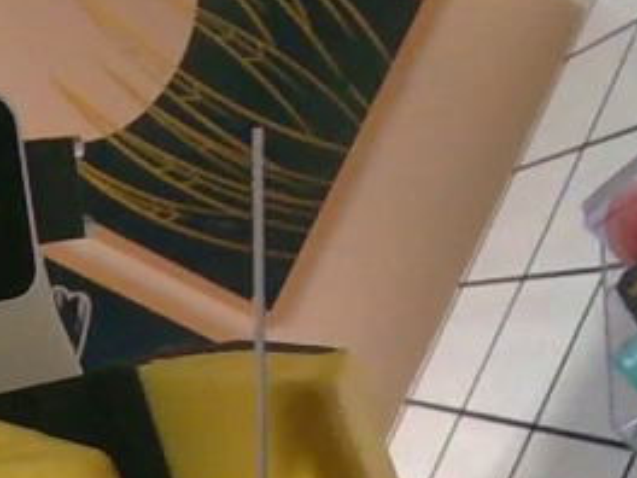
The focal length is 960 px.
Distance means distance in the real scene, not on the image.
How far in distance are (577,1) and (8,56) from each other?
490 millimetres

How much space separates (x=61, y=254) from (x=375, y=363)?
280 millimetres

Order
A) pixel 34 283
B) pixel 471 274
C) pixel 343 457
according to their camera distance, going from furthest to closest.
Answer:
1. pixel 471 274
2. pixel 34 283
3. pixel 343 457

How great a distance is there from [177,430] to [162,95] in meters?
0.663

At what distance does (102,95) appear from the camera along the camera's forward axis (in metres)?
0.790

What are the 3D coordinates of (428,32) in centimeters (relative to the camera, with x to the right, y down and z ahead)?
(9.3, -17.5, 86.4)

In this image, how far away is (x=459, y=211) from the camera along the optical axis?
84.5 centimetres

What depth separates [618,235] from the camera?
1.371 feet

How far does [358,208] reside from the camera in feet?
2.721

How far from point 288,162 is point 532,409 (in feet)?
1.135

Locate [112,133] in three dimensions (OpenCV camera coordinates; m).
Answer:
(-0.170, -0.085, 0.788)

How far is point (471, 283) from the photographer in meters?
0.741

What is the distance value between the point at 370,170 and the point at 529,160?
0.460ft

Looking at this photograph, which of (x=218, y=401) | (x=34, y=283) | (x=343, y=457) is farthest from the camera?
(x=34, y=283)

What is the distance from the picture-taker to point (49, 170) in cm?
19.9

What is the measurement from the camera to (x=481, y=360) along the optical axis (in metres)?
0.650

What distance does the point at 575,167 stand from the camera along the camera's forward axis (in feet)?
2.203

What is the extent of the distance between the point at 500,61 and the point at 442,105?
0.067 metres

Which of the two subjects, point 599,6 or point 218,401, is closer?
point 218,401

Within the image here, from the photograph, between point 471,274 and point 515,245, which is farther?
point 471,274

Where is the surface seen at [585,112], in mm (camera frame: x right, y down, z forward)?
(187, -87, 706)

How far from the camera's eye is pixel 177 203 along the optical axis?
0.795 meters

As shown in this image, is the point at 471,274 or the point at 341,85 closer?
the point at 471,274
